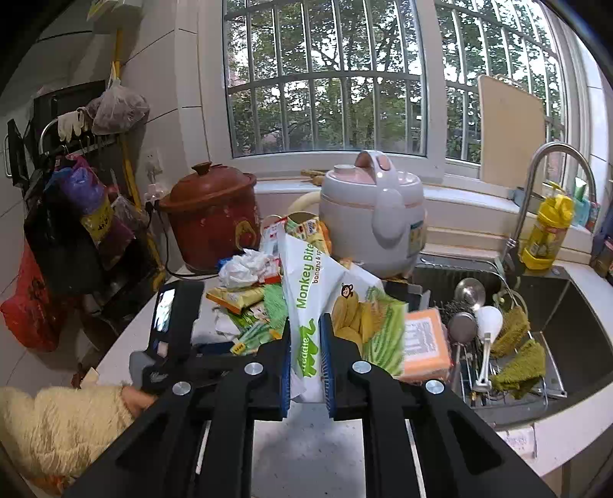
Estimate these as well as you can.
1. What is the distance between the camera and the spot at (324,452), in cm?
The camera is 20.3 cm from the spot at (324,452).
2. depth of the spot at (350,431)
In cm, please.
22.4 cm or so.
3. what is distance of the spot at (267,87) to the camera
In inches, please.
Roughly 23.4 in from the viewpoint.
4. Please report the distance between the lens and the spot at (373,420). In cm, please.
It's 5.3 cm away.
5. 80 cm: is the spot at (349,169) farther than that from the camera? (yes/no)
No
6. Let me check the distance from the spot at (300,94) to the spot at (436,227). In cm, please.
That's roughly 57.4 cm.
